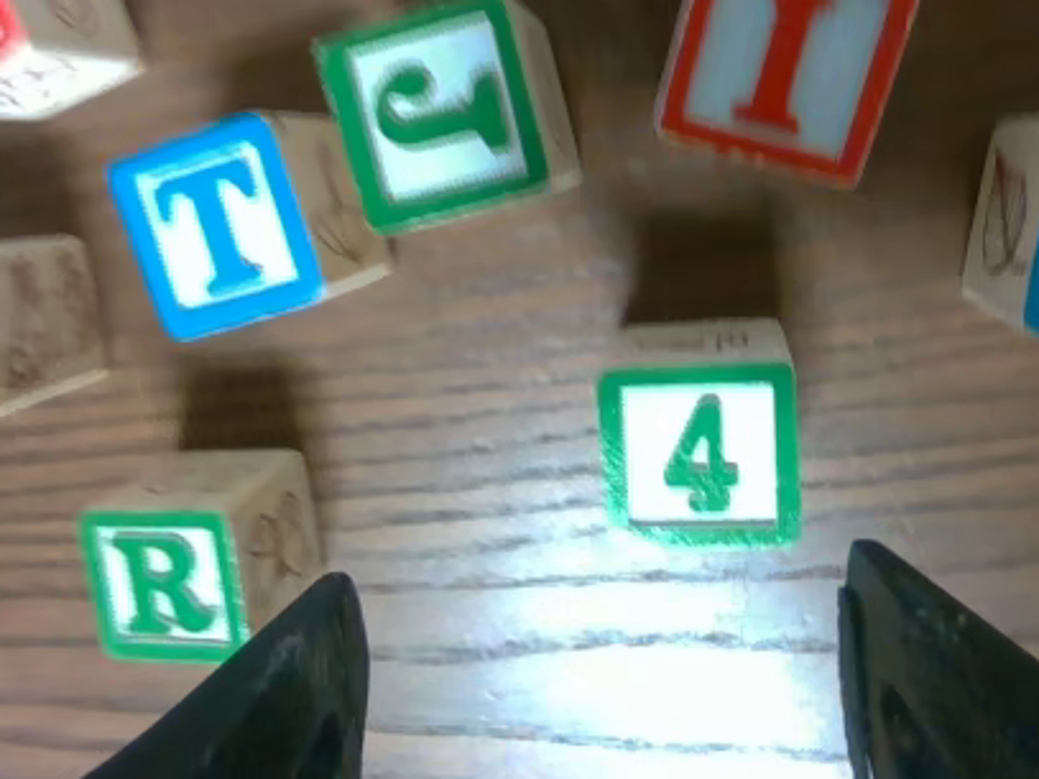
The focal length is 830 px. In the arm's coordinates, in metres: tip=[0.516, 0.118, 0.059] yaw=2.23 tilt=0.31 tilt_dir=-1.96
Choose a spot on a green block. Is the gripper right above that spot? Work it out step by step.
Green block: at (698, 389)
Where the gripper would land: (615, 509)
Offset right in the picture: about 0.012 m
Offset up in the picture: about 0.020 m
Picture right, in the arm's axes = (cos(yaw), sin(yaw)) = (cos(2.23), sin(2.23)) = (-0.612, 0.790)
Picture up, in the arm's axes = (-sin(yaw), cos(yaw)) = (-0.790, -0.612)
Move = offset right * picture right + offset up * picture up = 0.012 * (-0.612, 0.790) + 0.020 * (-0.790, -0.612) = (-0.023, -0.003) m
Target = tip + move = (0.516, 0.118) + (-0.023, -0.003) = (0.493, 0.115) m
Length of the move = sqrt((-0.023)^2 + (-0.003)^2) = 0.023 m
Lined up (within 0.02 m)? 0.023 >= 0.02, so no
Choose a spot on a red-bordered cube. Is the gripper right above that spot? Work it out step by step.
Red-bordered cube: at (800, 3)
Where the gripper would land: (615, 509)
Offset right in the picture: about 0.024 m
Offset up in the picture: about 0.075 m
Picture right, in the arm's axes = (cos(yaw), sin(yaw)) = (cos(2.23), sin(2.23)) = (-0.612, 0.790)
Picture up, in the arm's axes = (-sin(yaw), cos(yaw)) = (-0.790, -0.612)
Move = offset right * picture right + offset up * picture up = 0.024 * (-0.612, 0.790) + 0.075 * (-0.790, -0.612) = (-0.074, -0.027) m
Target = tip + move = (0.516, 0.118) + (-0.074, -0.027) = (0.442, 0.091) m
Length of the move = sqrt((-0.074)^2 + (-0.027)^2) = 0.079 m
Lined up (within 0.02 m)? 0.079 >= 0.02, so no
